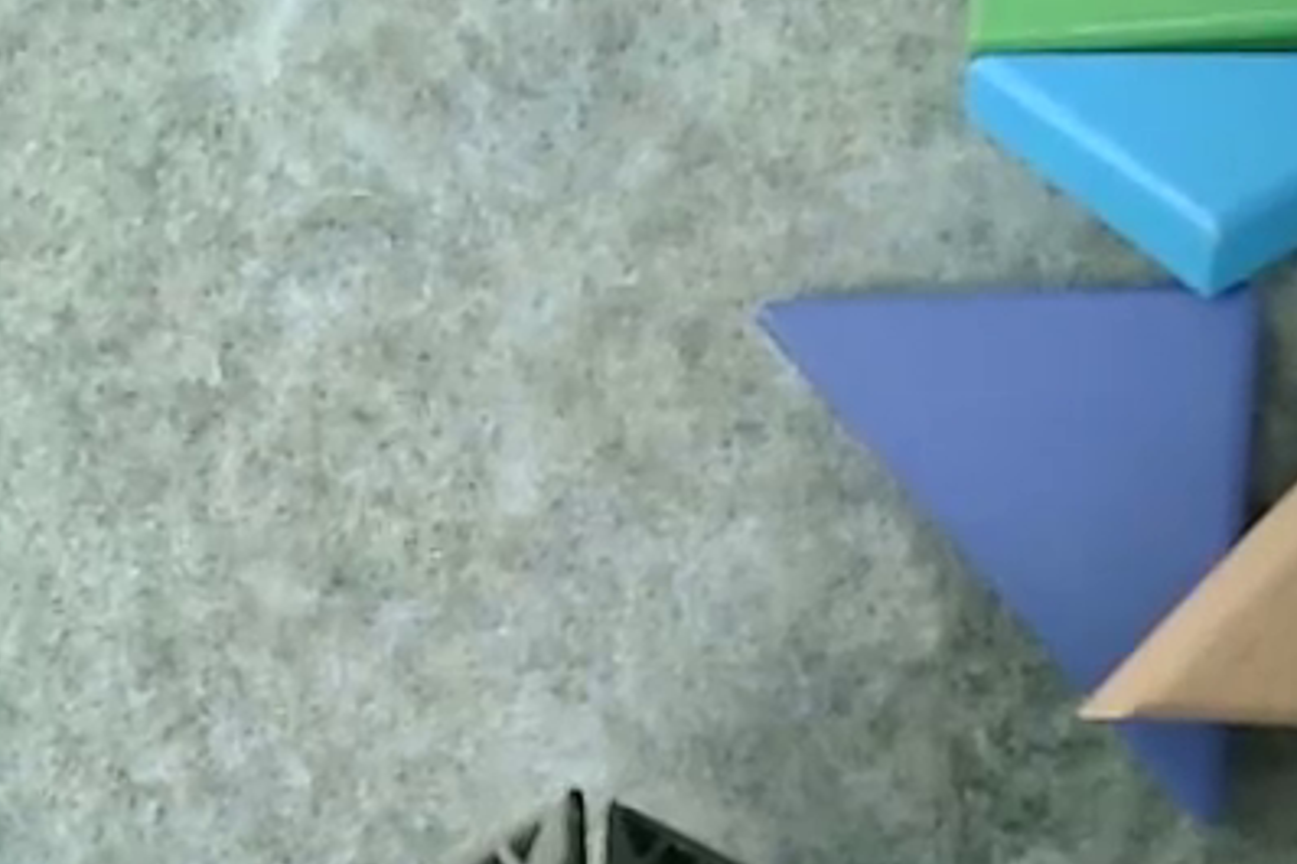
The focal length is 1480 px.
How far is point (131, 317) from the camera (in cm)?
15.7
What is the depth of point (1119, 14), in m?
0.125
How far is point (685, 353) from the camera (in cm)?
14.1
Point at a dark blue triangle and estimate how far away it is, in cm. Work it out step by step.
Position in the image: (1060, 454)
Edges: (921, 506), (1167, 288)
Size in pixels = √((1167 − 921)² + (506 − 288)²) = 329 px
Physical size ≈ 2.7 cm
Depth = focal length × physical size ÷ size in pixels = 1480 × 2.7 ÷ 329 = 12.1 cm
